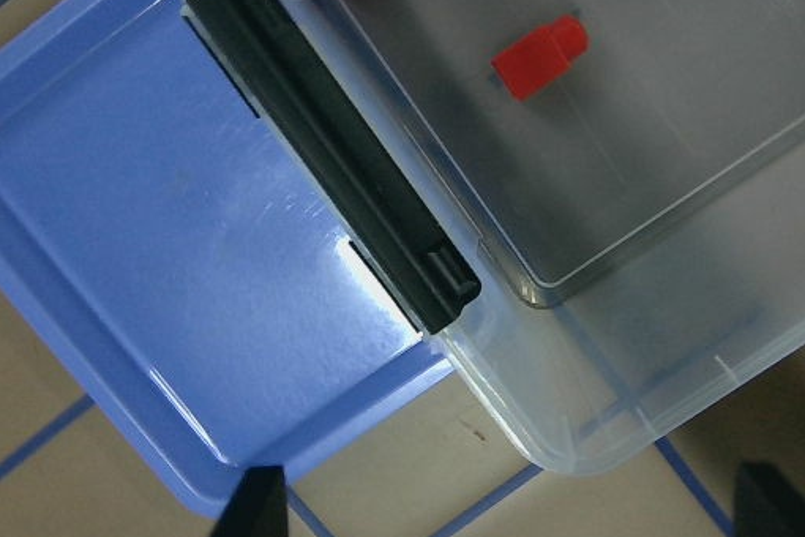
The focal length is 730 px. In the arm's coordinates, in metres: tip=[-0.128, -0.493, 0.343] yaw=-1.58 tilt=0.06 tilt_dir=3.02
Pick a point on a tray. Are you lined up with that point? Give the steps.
Tray: pixel (155, 253)
Spot straight below the gripper: (478, 212)
Gap right in the picture: about -0.221 m
Gap up in the picture: about -0.027 m
Picture right, in the arm's axes = (cos(yaw), sin(yaw)) = (cos(-1.58), sin(-1.58)) = (-0.009, -1.000)
Picture up, in the arm's axes = (-sin(yaw), cos(yaw)) = (1.000, -0.009)
Move = gap right * picture right + gap up * picture up = -0.221 * (-0.009, -1.000) + (-0.027) * (1.000, -0.009) = (-0.025, 0.221) m
Target = tip + move = (-0.128, -0.493) + (-0.025, 0.221) = (-0.153, -0.272) m
Distance to move = sqrt((-0.025)^2 + 0.221^2) = 0.222 m
Lined up (within 0.02 m)? 0.222 >= 0.02, so no
